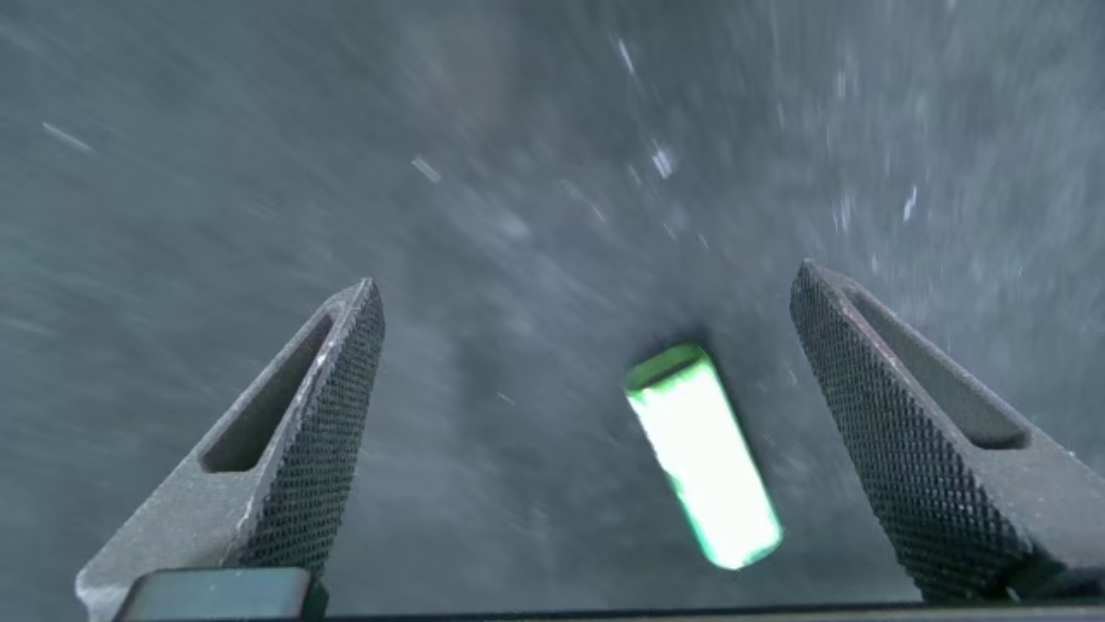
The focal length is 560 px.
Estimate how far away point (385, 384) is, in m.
0.185
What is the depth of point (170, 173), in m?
0.163
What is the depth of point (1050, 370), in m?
0.235
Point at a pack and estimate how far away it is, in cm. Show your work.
Location: (701, 453)
Endpoints: (667, 477), (744, 439)
Span in the image = √((744 − 667)² + (477 − 439)²) = 86 px
Actual span ≈ 3.1 cm
Distance = focal length × actual span / span in the image = 560 × 3.1 / 86 = 20.2 cm
